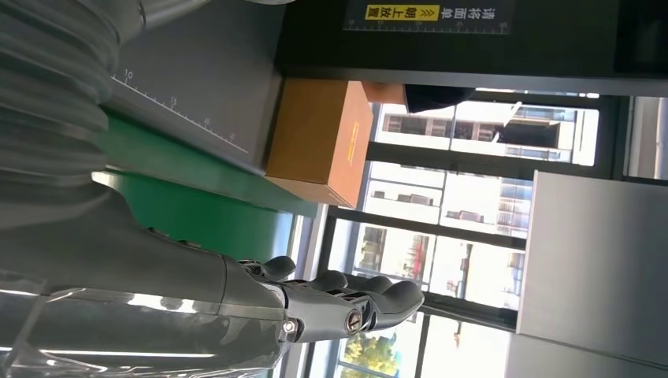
distance camera the box seen at (x=323, y=141)
No need to be exact. -> About 479 mm.
Does the camera see the point at (x=651, y=290) from a shorter distance than the point at (x=329, y=160)? -> No
distance from camera to the point at (x=298, y=149)? No need to be exact. -> Estimated at 482 mm.
How far is the point at (x=395, y=38) from me, looking through this camera? No need to be exact. -> The point at (x=395, y=38) sits about 394 mm away.
If I'm looking through this camera, how far away is the point at (x=587, y=247)? No need to be exact. -> The point at (x=587, y=247) sits about 1631 mm away.
